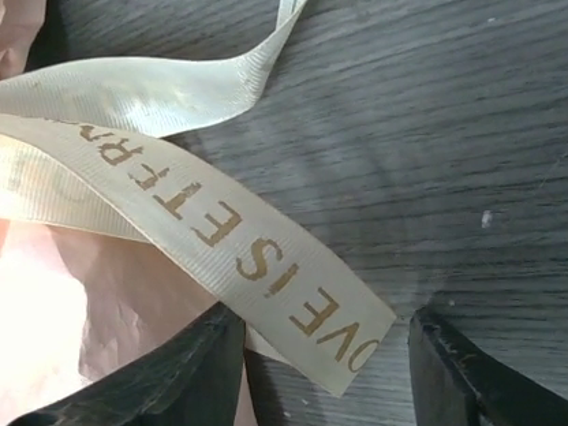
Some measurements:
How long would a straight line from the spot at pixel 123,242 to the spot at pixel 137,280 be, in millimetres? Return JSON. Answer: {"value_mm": 11}
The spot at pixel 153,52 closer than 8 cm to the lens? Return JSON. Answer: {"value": false}
